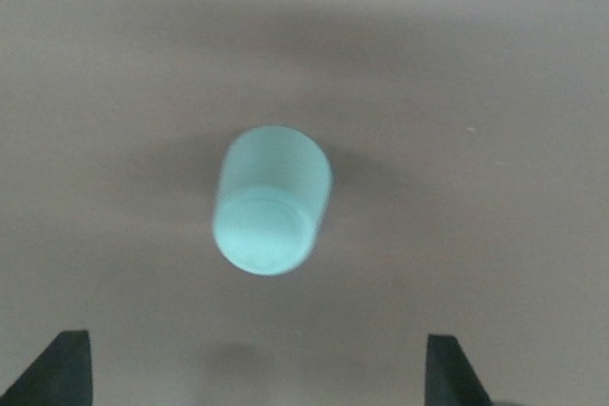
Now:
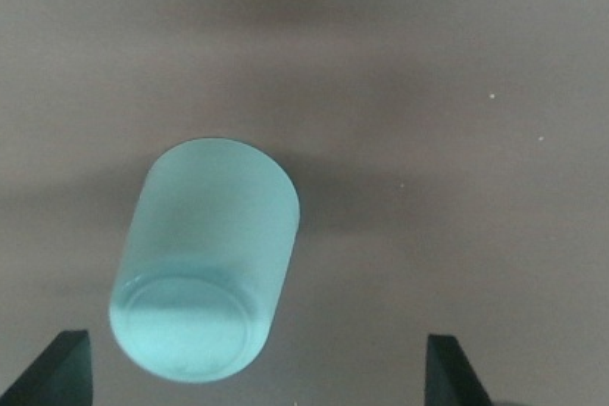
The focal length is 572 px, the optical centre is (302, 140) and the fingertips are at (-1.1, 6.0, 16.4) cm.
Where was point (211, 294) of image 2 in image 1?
[282, 213]
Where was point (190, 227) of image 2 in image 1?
[269, 173]
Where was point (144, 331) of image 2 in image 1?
[233, 233]
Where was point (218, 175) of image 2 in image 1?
[283, 147]
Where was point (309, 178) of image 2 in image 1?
[341, 164]
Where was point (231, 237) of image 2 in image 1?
[294, 182]
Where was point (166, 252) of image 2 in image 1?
[253, 184]
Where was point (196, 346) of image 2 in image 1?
[263, 247]
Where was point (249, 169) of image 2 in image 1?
[304, 147]
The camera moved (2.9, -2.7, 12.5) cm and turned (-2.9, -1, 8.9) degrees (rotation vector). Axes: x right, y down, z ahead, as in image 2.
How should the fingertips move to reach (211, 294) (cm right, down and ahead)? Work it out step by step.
In image 1: (282, 213)
Lens distortion: small
Corrected for the turn = (282, 213) rotated by (2.9, 1, -8.9) degrees = (301, 185)
Parallax in y = 185 - 294 = -109 px
Pixels from centre = 185 - 140 = 45 px
Depth = (focal length * move down - pixels from centre * move ahead) / parallax = (572 * (-2.7) - 45 * 12.5) / (-109) = (-1544.4 - 562.5) / (-109) = -2106.9 / (-109) = 19.3 cm
Right of the camera = (x - centre x) * depth / focal length = (211 - 302) * 19.3 / 572 = -3.1 cm
Down from the camera = (y - centre y) * depth / focal length = (294 - 140) * 19.3 / 572 = 5.2 cm
Offset = (right, down, depth) - fingertips = (-3.1, 5.2, 19.3) - (-1.1, 6.0, 16.4) = (-2.0, -0.8, 2.9) cm
Between the fingers? no
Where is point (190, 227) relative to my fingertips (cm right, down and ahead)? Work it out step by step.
In image 1: (269, 173)
Lens distortion: small
Corrected for the turn = (269, 173) rotated by (2.9, 1, -8.9) degrees = (282, 148)
Parallax in x = 282 - 190 = 92 px
Pixels from centre = 282 - 302 = -20 px
Depth = (focal length * move right - pixels from centre * move ahead) / parallax = (572 * 2.9 - (-20) * 12.5) / 92 = (1658.8 - (-250)) / 92 = 1908.8 / 92 = 20.7 cm
Right of the camera = (x - centre x) * depth / focal length = (190 - 302) * 20.7 / 572 = -4.1 cm
Down from the camera = (y - centre y) * depth / focal length = (227 - 140) * 20.7 / 572 = 3.1 cm
Offset = (right, down, depth) - fingertips = (-4.1, 3.1, 20.7) - (-1.1, 6.0, 16.4) = (-3.0, -2.9, 4.3) cm
Between the fingers? no
